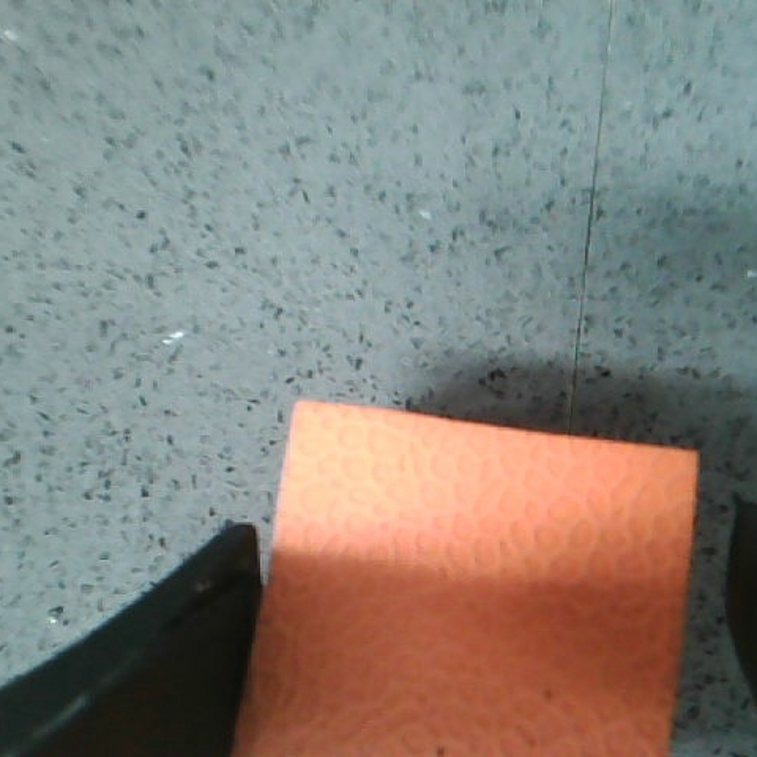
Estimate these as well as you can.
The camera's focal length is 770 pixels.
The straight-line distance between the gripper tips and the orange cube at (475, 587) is 0.008 meters.
